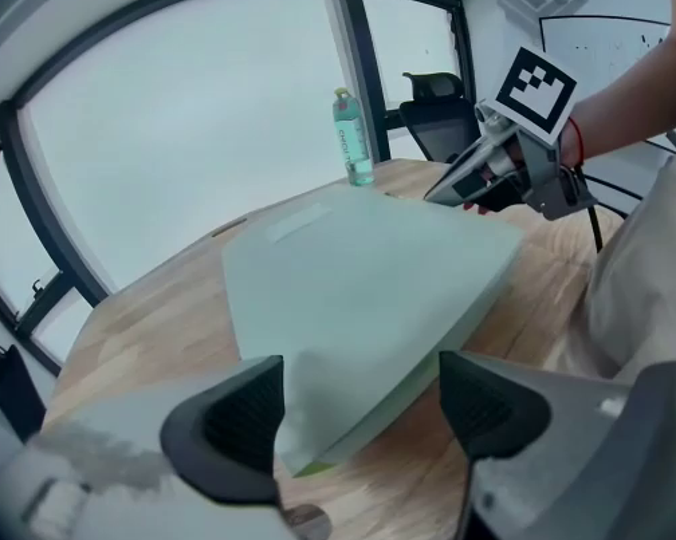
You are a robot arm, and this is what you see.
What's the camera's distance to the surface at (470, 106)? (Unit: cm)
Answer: around 71.9 cm
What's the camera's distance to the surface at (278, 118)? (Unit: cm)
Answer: around 74.7 cm
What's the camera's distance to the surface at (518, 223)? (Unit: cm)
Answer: around 24.8 cm
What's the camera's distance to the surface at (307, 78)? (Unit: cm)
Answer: around 68.7 cm
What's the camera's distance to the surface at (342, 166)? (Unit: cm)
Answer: around 98.2 cm
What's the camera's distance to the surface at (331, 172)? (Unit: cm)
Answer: around 97.5 cm
